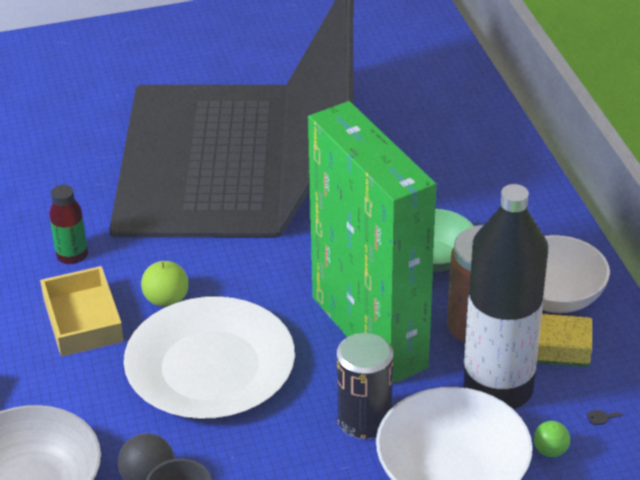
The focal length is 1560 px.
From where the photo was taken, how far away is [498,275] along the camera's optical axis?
5.814 ft

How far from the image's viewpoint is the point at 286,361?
77.14 inches

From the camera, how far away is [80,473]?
183.1 centimetres

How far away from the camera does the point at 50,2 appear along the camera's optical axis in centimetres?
256.6

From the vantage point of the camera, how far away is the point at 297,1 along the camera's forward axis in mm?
2631

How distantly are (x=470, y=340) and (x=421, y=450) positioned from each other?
14.4 centimetres

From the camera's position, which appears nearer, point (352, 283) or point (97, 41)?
point (352, 283)

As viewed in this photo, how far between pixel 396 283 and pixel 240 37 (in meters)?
0.837

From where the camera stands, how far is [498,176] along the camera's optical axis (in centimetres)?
226.5

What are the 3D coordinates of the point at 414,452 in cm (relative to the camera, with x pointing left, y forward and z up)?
(-11.3, 185.9, -25.4)

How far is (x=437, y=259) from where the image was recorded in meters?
2.123

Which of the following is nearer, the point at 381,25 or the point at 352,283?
the point at 352,283

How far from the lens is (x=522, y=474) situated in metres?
1.774

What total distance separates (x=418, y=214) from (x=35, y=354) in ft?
1.816

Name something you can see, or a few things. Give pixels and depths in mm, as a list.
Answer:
- box (371, 235): 1840 mm
- bottle (67, 226): 2089 mm

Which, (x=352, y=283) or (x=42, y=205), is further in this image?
(x=42, y=205)

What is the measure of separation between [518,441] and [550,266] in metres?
0.341

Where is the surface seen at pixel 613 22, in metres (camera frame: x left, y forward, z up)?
(-0.741, 3.927, 0.549)
